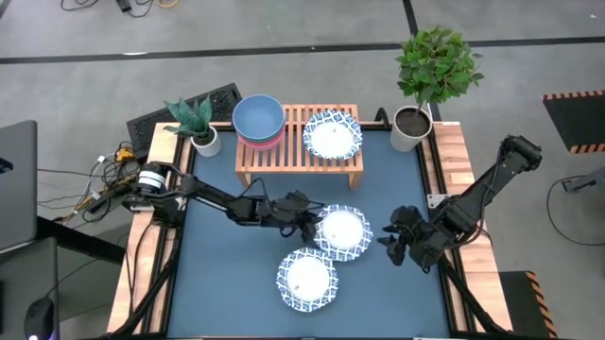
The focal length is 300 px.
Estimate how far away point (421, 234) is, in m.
0.752
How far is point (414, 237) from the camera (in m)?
0.767
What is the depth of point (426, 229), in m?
0.744
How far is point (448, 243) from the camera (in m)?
0.685
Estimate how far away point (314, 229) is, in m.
0.830
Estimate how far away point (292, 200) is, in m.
0.877
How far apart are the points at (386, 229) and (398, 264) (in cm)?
14.2
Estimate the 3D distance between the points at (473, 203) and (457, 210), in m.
0.039
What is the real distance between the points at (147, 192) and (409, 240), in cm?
64.6
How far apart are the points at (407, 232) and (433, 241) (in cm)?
10.8
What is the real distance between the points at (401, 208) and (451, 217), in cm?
12.9
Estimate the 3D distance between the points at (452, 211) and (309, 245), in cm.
37.9
